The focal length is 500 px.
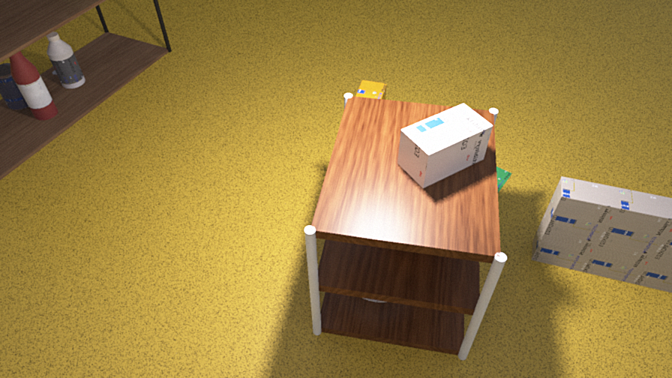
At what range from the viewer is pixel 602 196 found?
904 mm

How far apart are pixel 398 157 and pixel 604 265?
20.25 inches

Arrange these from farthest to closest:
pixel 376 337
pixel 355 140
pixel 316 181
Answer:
1. pixel 316 181
2. pixel 376 337
3. pixel 355 140

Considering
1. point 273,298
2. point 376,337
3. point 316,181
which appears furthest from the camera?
point 316,181

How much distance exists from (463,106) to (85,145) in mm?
1001

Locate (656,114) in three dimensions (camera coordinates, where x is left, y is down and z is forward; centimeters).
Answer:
(-88.6, -20.6, 138.1)

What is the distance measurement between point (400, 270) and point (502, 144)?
2.020 feet

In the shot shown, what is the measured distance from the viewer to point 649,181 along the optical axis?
120.1cm

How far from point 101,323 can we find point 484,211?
735 mm

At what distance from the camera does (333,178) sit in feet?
2.594

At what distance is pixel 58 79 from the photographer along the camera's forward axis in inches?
59.19

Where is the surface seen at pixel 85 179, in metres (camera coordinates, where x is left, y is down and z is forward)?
(0.614, -0.023, 1.222)

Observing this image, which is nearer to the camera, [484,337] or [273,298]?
[484,337]

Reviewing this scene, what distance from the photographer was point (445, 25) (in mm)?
1728

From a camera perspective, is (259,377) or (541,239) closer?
(259,377)

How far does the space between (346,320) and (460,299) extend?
0.233 meters

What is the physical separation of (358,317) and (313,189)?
364 millimetres

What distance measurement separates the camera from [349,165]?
0.812 m

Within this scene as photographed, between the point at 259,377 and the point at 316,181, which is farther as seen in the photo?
the point at 316,181

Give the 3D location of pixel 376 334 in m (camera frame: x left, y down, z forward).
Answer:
(-0.075, 0.267, 0.913)

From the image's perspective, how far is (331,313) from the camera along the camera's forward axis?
0.944 metres

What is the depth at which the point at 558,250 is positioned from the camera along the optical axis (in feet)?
3.291

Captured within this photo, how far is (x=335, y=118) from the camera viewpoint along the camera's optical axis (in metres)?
1.380
